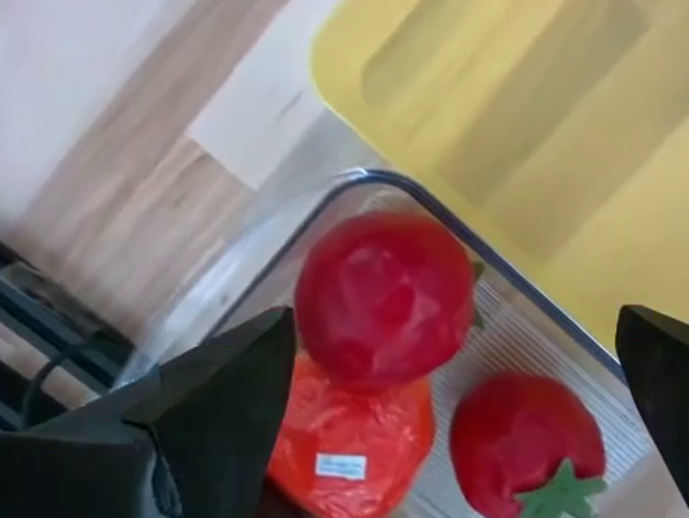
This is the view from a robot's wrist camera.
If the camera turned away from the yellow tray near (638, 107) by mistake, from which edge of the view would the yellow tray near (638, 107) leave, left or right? Right.
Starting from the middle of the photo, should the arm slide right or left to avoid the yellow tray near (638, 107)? Left.
